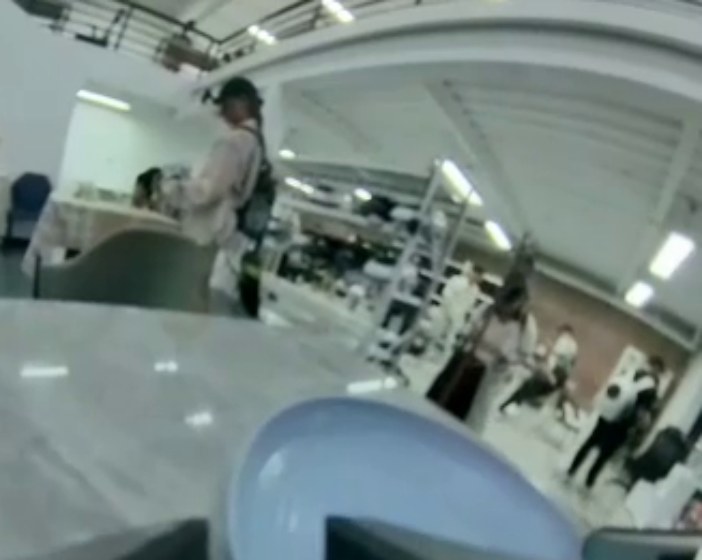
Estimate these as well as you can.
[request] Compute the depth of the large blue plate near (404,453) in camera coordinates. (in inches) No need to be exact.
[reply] 8 in
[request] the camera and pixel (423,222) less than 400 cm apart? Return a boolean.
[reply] true
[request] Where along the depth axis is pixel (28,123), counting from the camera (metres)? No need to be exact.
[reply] 2.13 m
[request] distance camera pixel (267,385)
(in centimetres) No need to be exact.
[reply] 26 cm
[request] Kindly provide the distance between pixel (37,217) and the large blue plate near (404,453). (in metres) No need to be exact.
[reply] 3.76 m
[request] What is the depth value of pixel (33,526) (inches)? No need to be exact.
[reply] 2 in
